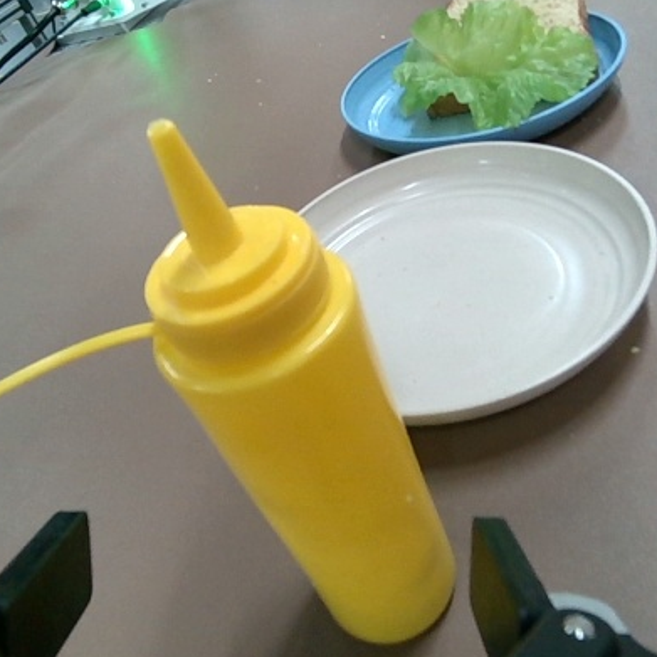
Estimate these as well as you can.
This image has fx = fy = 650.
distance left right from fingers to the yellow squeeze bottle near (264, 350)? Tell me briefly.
About 0.1 inches to the left, I think.
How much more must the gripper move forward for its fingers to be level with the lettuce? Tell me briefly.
Still 11.5 inches.
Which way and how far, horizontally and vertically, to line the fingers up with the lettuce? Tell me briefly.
Move 5.0 inches to the right and 7.2 inches up to align with the lettuce.
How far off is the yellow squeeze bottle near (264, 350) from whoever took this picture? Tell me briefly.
5.0 inches, roughly.
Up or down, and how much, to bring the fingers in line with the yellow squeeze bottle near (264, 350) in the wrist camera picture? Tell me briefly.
Target offset 2.1 inches up.
